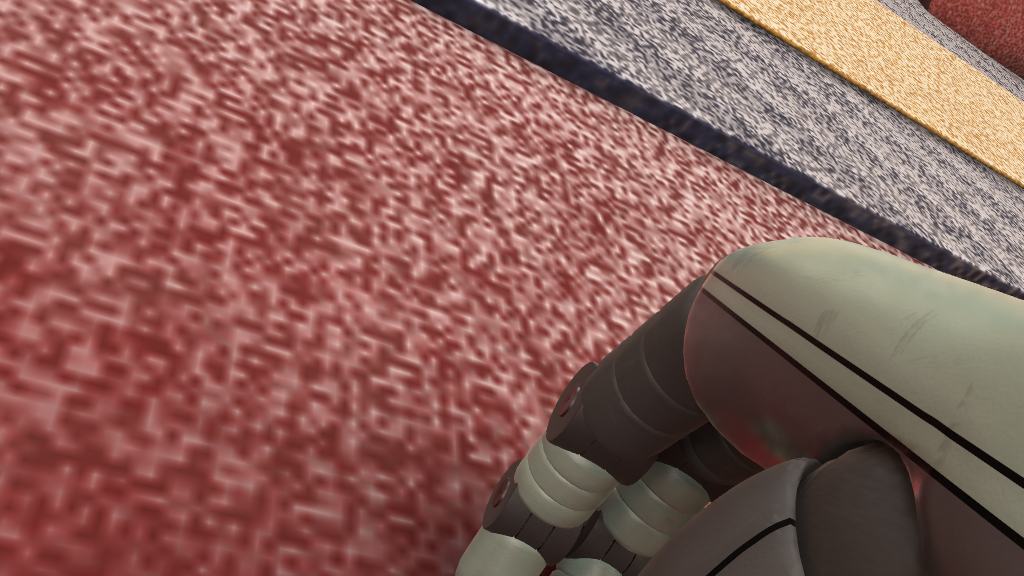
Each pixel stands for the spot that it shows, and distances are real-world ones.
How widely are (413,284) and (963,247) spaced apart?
1.439 feet

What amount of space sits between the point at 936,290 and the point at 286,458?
15.8 centimetres

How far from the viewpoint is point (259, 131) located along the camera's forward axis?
0.949 feet

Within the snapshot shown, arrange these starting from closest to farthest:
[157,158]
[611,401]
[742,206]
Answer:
[611,401]
[157,158]
[742,206]

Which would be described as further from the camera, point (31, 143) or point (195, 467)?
point (31, 143)

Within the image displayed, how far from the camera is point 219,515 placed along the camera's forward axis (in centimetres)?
19.8

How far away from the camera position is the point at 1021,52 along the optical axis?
1190 millimetres

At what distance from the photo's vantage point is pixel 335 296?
0.856ft

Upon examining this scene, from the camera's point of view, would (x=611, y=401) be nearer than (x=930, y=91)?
Yes

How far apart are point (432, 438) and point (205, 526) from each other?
6.9cm

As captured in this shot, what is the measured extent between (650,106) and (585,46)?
0.045m

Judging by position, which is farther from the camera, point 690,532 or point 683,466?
point 683,466

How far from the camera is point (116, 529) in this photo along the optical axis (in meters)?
0.184

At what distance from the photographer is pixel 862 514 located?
8.6 cm

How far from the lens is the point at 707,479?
0.203 metres

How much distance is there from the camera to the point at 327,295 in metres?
0.259

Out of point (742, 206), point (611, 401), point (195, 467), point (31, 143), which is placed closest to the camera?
point (611, 401)

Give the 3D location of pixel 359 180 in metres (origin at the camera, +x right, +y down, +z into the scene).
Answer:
(-0.051, -0.036, 0.302)

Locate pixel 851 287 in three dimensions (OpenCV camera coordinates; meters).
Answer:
(0.042, 0.000, 0.112)

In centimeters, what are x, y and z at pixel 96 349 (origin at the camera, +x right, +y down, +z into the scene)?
(-9.5, 1.4, 20.8)

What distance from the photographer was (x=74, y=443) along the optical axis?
0.625 feet

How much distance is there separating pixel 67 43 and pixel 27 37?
1.1 centimetres

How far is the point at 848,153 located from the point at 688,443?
1.405 ft
